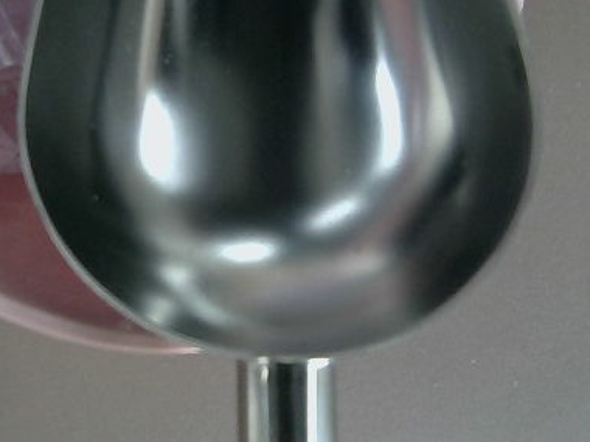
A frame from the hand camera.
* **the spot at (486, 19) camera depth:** 179 mm.
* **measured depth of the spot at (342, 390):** 279 mm.
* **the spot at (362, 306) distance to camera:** 140 mm.
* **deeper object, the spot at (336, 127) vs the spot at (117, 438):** The spot at (117, 438).
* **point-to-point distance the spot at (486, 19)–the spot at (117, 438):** 184 mm.
